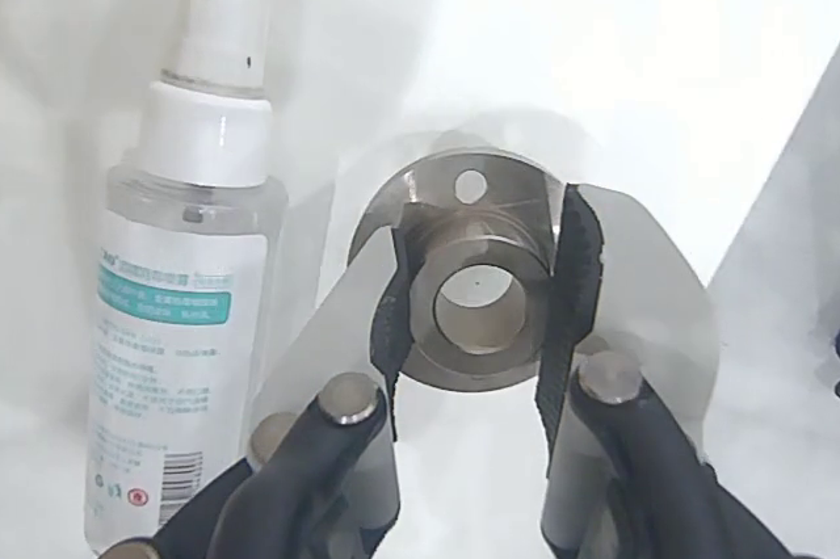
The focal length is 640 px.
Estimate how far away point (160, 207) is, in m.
0.134
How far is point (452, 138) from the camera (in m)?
0.157
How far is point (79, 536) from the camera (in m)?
0.191
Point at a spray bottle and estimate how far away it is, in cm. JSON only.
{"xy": [172, 306], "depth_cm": 13.4}
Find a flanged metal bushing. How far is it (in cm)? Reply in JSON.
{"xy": [457, 189], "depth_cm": 12.9}
